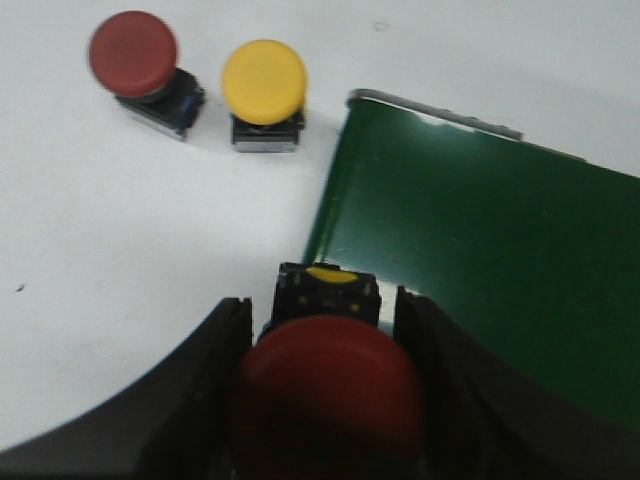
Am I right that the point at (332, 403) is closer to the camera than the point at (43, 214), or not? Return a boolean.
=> true
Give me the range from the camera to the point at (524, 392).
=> 0.078 metres, roughly.
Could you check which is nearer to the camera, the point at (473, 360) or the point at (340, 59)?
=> Should be the point at (473, 360).
